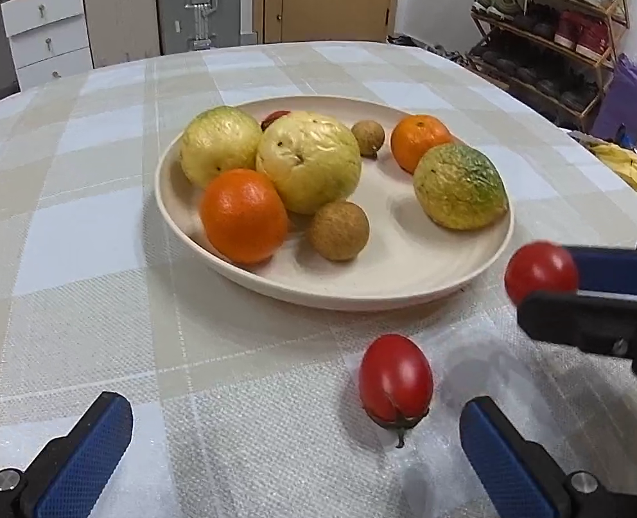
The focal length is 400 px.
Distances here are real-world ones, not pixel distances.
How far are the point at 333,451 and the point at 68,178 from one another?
0.289 metres

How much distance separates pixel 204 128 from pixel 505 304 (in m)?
0.210

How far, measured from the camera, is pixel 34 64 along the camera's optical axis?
4.741 feet

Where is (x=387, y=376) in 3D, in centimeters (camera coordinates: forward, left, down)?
(13.5, -2.5, 4.2)

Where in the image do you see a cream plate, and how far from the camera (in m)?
[408,277], 0.221 m

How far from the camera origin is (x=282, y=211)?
201 mm

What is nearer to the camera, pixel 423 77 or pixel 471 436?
pixel 471 436

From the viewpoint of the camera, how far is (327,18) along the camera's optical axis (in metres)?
2.543

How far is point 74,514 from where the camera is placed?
0.063 meters

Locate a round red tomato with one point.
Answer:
[541,272]

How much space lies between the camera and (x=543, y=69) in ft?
5.216

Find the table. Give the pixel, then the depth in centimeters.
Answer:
(48, 296), 18.9 centimeters

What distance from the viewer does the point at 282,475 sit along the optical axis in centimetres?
14.0

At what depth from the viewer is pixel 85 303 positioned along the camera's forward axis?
190 millimetres

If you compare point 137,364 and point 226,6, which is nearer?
point 137,364

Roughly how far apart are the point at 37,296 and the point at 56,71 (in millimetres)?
2047

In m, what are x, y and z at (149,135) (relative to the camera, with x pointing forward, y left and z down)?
(0.329, 0.154, -0.116)

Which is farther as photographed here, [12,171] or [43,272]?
[12,171]

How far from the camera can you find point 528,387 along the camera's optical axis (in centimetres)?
17.7

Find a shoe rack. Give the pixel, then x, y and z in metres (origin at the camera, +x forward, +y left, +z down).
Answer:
[549, 7], at (1.379, -1.132, -1.229)

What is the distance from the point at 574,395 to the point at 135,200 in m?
0.307
